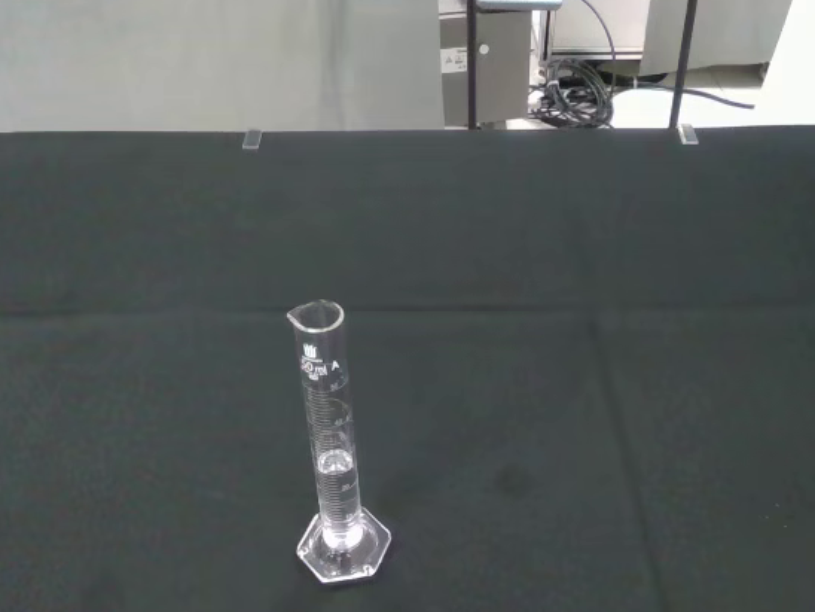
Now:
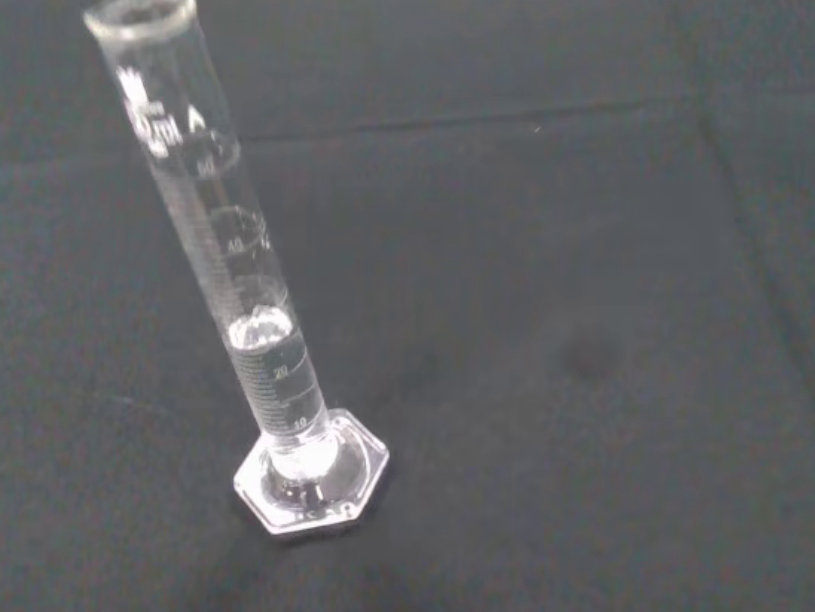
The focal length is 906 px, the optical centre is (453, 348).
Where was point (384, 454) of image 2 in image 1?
[389, 537]
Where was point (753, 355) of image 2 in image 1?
[609, 485]
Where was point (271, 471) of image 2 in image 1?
[321, 544]
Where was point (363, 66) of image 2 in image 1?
[362, 258]
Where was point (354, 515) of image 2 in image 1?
[372, 573]
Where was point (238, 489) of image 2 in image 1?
[300, 554]
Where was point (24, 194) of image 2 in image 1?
[125, 340]
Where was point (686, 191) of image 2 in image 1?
[576, 373]
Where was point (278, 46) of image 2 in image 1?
[300, 236]
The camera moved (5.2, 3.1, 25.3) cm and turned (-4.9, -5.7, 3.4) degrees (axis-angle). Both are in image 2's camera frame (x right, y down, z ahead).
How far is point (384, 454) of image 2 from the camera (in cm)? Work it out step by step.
Same point in image 1: (389, 537)
Lens distortion: small
With the camera's turn undone = (389, 537) rotated by (4.9, 5.7, -3.4) degrees = (488, 458)
Disparity in x = 488 - 384 = 104 px
Pixels from centre = 488 - 453 = 35 px
Depth = (focal length * move right - pixels from centre * move ahead) / disparity = (906 * 5.2 - 35 * 25.3) / 104 = (4711.2 - 885.5) / 104 = 3825.7 / 104 = 36.8 cm
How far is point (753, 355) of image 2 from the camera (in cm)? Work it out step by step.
Same point in image 1: (609, 485)
Lens distortion: small
With the camera's turn undone = (609, 485) rotated by (4.9, 5.7, -3.4) degrees = (708, 396)
Disparity in x = 708 - 753 = -45 px
Pixels from centre = 708 - 453 = 255 px
Depth = (focal length * move right - pixels from centre * move ahead) / disparity = (906 * 5.2 - 255 * 25.3) / (-45) = (4711.2 - 6451.5) / (-45) = -1740.3 / (-45) = 38.7 cm
